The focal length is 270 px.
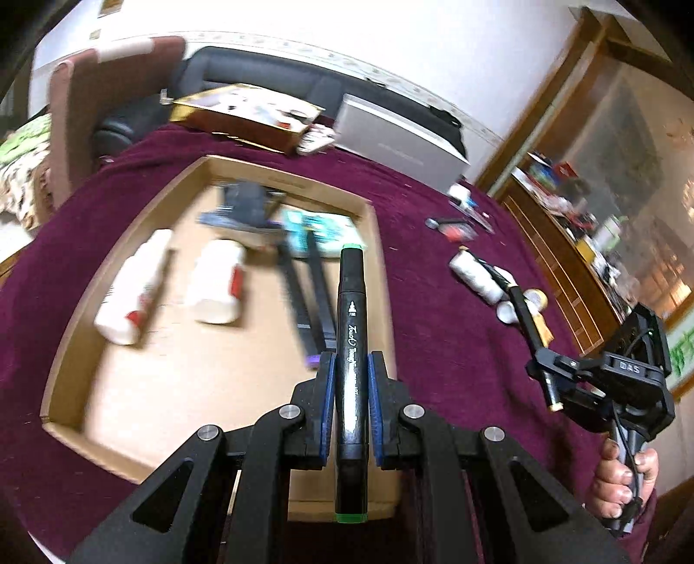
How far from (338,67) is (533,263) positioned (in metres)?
1.508

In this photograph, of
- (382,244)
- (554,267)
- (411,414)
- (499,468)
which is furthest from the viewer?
(554,267)

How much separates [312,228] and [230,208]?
0.288ft

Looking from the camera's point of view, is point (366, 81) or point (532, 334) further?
point (366, 81)

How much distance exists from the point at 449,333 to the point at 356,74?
5.426 feet

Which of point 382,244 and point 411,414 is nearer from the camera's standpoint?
point 411,414

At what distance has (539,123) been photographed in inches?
43.14

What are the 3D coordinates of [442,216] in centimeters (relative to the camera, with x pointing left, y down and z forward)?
(-17.6, -14.5, 46.3)

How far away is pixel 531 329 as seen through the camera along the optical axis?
0.212 m

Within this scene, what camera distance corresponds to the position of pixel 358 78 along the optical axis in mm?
1169

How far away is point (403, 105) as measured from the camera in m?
1.238

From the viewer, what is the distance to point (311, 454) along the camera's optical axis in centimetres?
6.4

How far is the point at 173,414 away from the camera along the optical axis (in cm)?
12.2

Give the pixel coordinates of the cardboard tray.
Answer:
[78, 347]

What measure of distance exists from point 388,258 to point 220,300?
8.10 inches

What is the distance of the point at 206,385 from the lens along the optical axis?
5.65 inches

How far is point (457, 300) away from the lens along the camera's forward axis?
1.037 ft

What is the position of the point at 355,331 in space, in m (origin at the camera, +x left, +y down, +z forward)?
(-0.003, 0.017, 0.119)
